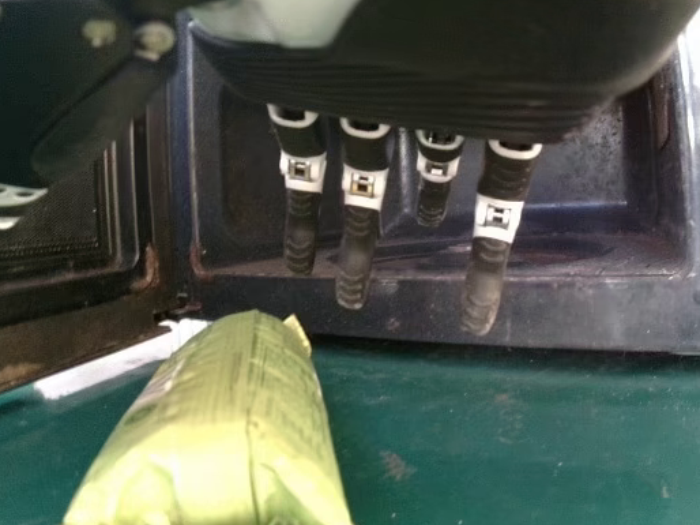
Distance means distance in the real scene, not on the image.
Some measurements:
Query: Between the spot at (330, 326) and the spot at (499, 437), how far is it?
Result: Around 13.8 centimetres
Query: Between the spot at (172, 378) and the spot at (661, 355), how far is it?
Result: Around 22.8 centimetres
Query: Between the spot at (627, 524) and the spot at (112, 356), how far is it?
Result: Around 28.5 centimetres
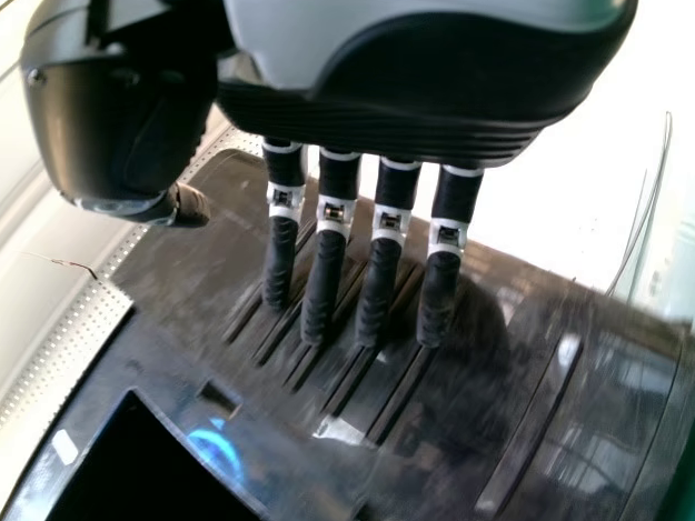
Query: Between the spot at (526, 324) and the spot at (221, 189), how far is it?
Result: Around 16.4 centimetres
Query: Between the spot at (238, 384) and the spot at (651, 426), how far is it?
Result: Around 14.4 centimetres
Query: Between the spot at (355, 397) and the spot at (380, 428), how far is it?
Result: Around 1.4 centimetres
